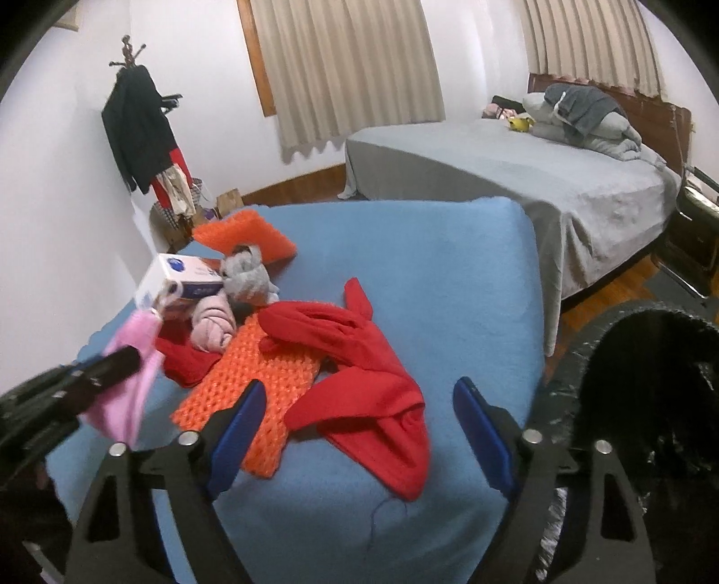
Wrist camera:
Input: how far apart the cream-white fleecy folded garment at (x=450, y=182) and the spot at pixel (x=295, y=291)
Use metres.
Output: not in frame
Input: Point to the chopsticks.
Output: chopsticks not visible
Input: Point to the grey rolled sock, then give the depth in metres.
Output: (x=247, y=274), 0.218 metres
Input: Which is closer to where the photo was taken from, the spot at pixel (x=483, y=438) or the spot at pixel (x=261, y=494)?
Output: spot at pixel (x=483, y=438)
